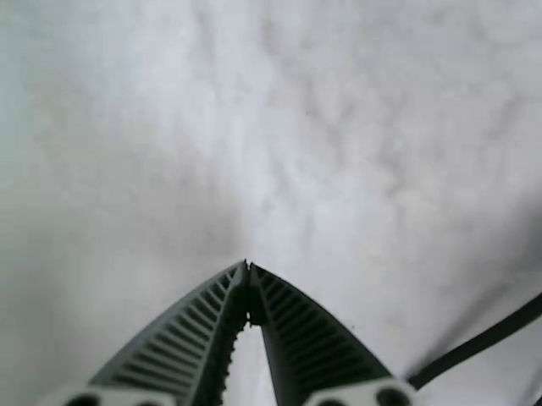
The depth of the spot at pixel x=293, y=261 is 14 cm.
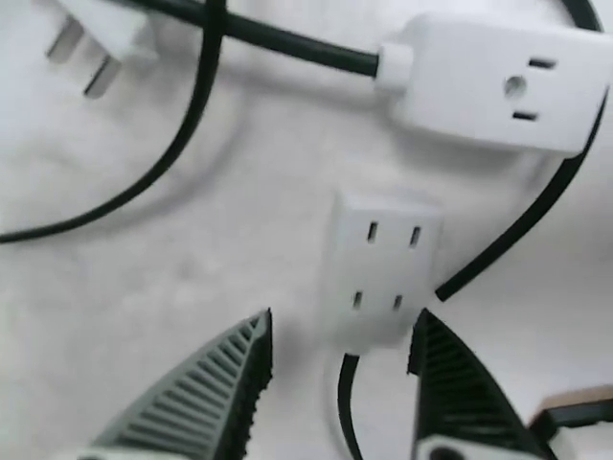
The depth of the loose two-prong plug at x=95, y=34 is 10 cm.
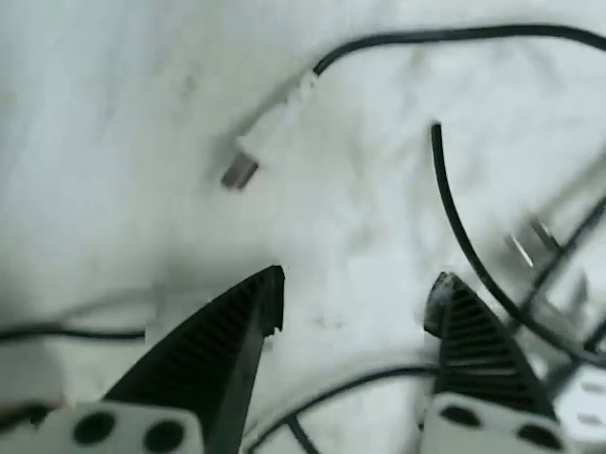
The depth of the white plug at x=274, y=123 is 17 cm.
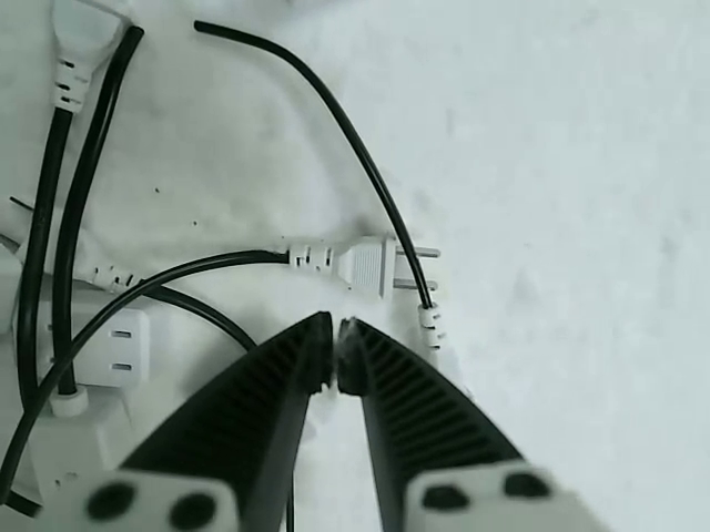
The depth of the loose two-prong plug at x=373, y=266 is 18 cm.
